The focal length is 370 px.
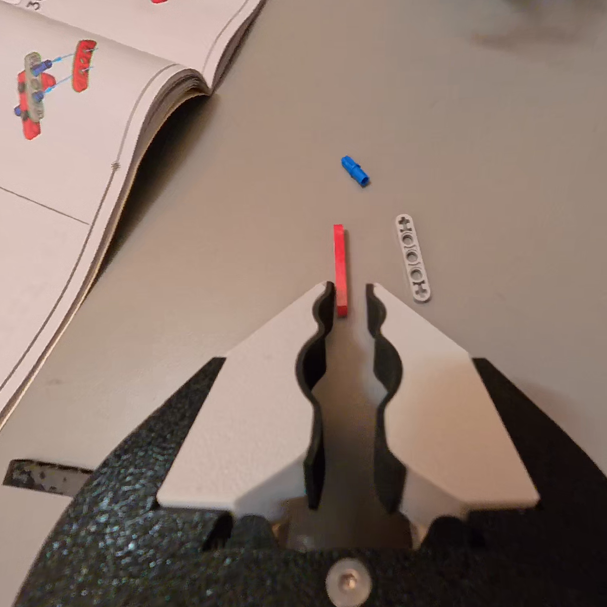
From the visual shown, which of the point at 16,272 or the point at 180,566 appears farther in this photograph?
the point at 16,272

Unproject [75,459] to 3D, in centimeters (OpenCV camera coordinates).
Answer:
(-8.1, 5.8, 14.5)

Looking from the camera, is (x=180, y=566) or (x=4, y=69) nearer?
(x=180, y=566)

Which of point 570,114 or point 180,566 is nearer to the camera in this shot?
point 180,566

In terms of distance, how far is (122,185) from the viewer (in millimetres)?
163

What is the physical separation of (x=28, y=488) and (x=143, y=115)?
14.2cm

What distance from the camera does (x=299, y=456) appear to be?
2.75 inches

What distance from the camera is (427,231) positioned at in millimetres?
159

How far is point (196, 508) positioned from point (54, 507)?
0.358 ft

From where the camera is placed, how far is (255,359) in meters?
0.098

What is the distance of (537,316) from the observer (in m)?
0.141

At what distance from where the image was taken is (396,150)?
0.173 m

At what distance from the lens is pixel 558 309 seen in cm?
14.1

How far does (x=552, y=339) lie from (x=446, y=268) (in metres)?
0.051

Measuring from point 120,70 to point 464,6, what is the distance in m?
0.170

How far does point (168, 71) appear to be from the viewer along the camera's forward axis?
168 mm

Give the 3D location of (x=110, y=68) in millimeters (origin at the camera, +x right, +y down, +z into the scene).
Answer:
(-74, -92, 168)

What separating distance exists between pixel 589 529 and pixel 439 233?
0.413ft

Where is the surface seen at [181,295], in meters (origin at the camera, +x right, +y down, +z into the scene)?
(-0.048, -0.002, 0.161)

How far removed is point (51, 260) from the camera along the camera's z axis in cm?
16.8

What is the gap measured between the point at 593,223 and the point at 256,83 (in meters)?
0.169
